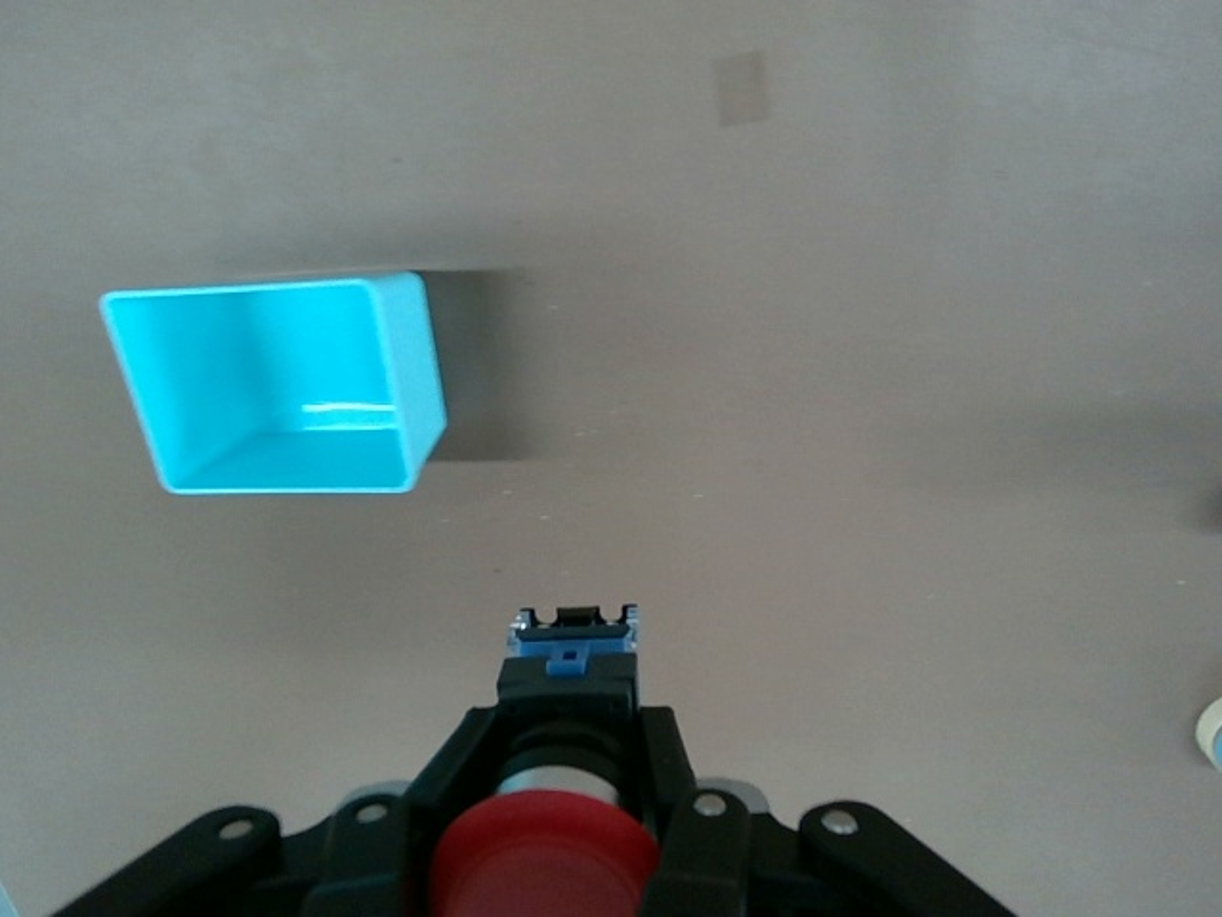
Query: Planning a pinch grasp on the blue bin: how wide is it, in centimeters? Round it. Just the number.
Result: 16
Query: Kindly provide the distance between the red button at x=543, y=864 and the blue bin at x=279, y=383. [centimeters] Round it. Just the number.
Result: 40
